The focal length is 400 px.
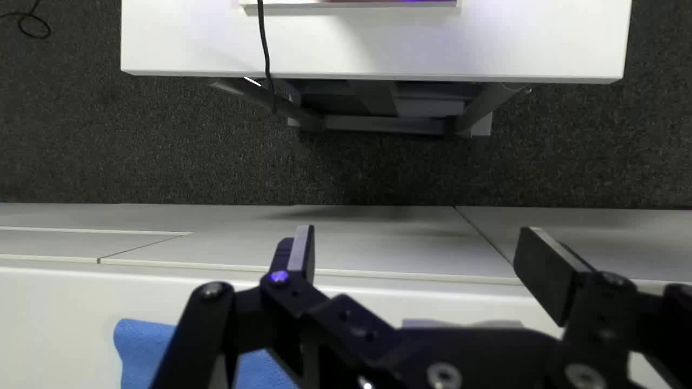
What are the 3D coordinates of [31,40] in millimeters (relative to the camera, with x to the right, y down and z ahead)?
(-1021, -504, 1281)

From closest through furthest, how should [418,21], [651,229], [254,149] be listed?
[418,21]
[651,229]
[254,149]

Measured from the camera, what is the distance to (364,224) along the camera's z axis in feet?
2.207

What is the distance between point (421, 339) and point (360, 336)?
1.3 centimetres

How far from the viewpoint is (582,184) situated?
1020 mm

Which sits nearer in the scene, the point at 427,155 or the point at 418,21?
the point at 418,21

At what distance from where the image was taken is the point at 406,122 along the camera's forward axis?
1032mm

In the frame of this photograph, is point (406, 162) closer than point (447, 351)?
No

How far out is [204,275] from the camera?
34.9 cm

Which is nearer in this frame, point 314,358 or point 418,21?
point 314,358

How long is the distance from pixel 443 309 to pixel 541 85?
917 millimetres

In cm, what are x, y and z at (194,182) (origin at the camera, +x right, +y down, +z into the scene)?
(-46.5, -4.3, 120.7)

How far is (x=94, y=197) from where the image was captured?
1277 millimetres

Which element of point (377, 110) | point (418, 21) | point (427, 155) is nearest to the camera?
point (418, 21)

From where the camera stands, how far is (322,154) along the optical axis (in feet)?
3.700

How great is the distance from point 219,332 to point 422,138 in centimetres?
102.9

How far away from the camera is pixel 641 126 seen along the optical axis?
990mm

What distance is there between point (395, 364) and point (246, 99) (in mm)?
658

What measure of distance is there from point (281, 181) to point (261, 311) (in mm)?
1060

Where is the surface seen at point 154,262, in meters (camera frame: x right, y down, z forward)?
(-0.189, 0.065, 0.388)

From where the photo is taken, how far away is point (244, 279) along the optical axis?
0.345 meters

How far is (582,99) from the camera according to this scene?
39.57 inches

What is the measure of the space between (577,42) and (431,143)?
2.154 ft
